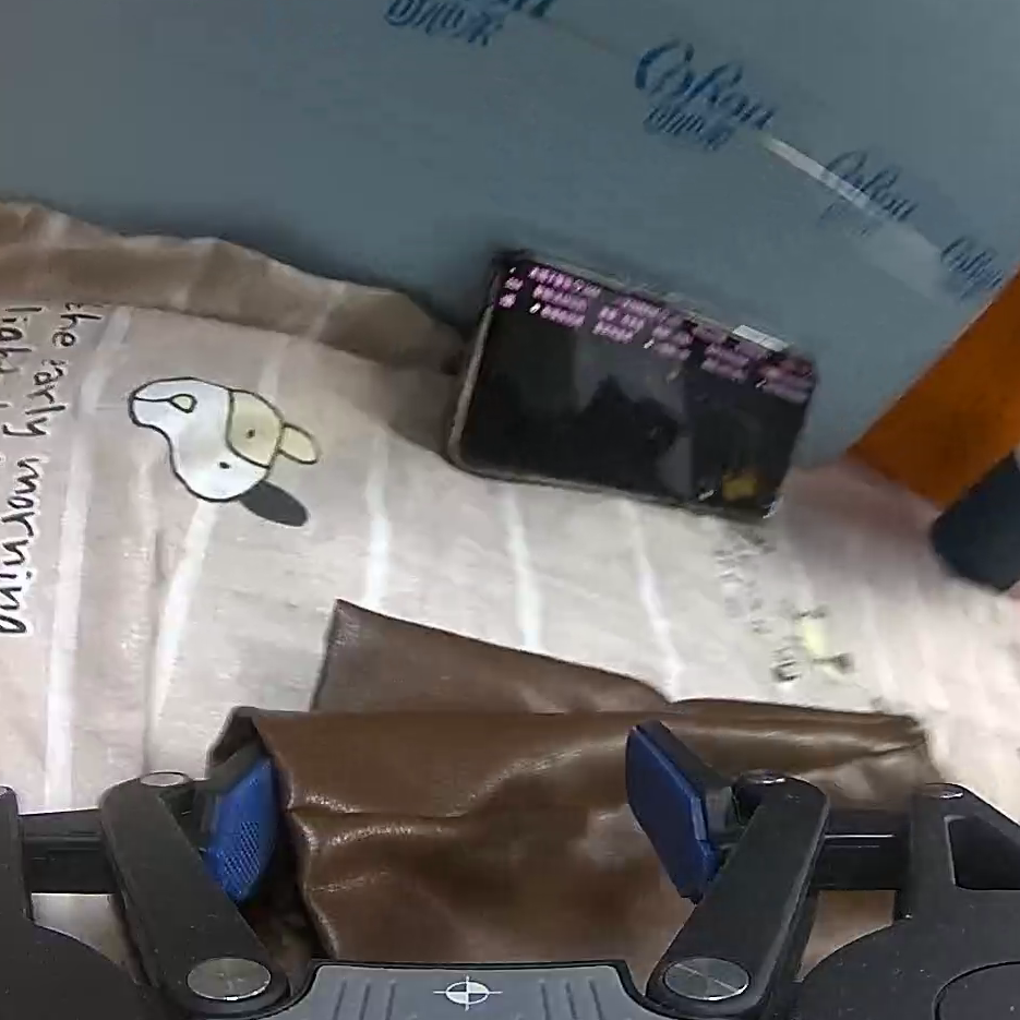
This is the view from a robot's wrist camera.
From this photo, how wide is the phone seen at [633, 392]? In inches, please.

Approximately 2.9 in.

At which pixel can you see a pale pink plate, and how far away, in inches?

Not in view.

